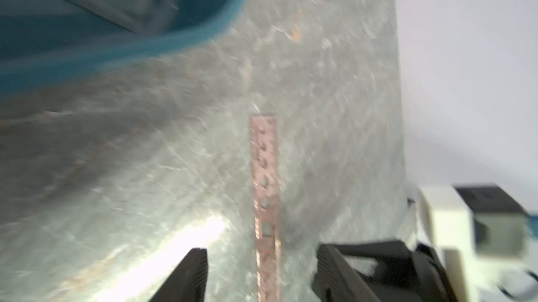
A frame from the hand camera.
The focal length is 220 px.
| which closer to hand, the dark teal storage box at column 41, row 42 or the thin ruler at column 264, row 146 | the thin ruler |
